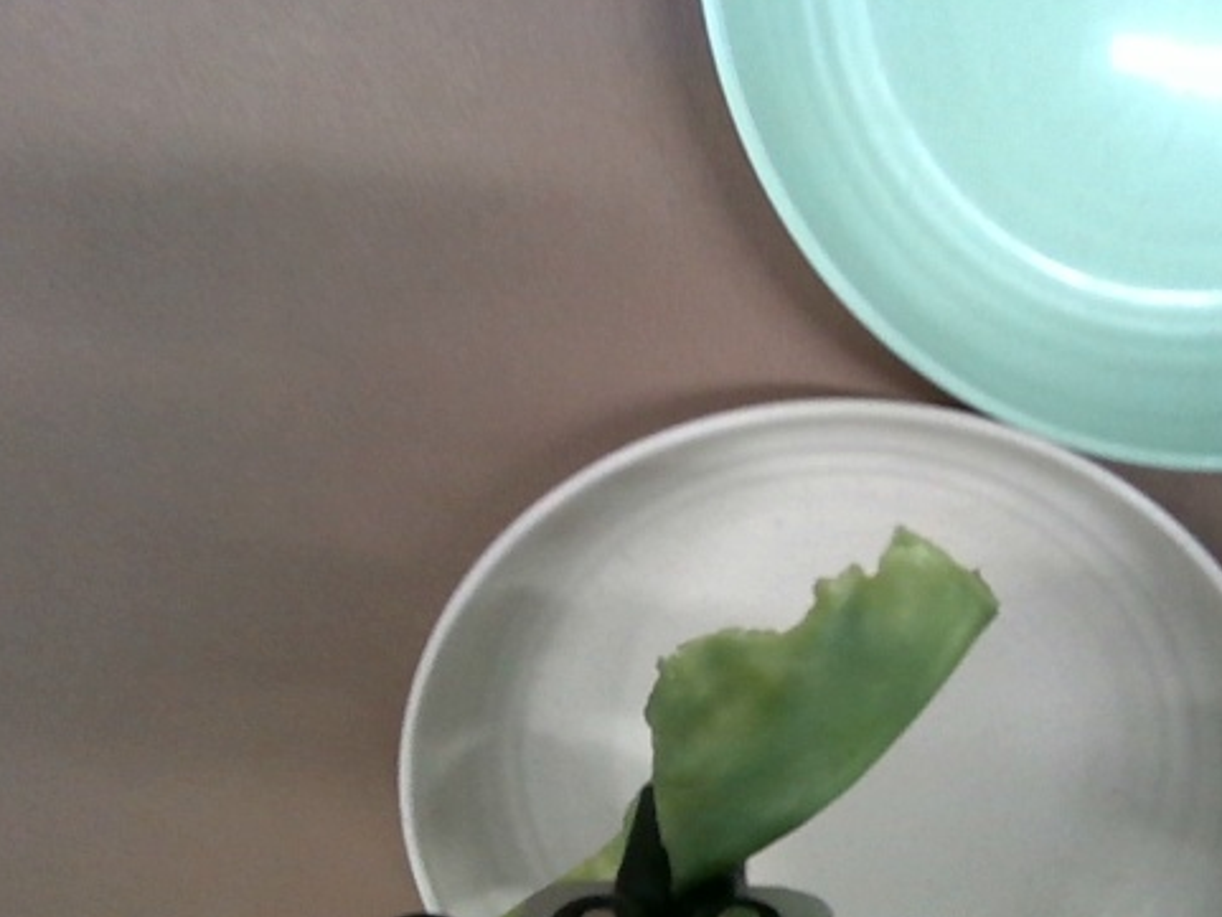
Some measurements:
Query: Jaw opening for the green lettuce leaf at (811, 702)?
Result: 2.5 centimeters
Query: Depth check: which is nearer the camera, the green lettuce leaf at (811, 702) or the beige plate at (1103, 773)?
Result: the green lettuce leaf
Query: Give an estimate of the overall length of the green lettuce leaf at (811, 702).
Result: 6.0 centimeters
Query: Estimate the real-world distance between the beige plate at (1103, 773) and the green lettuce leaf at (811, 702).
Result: 11.7 centimeters
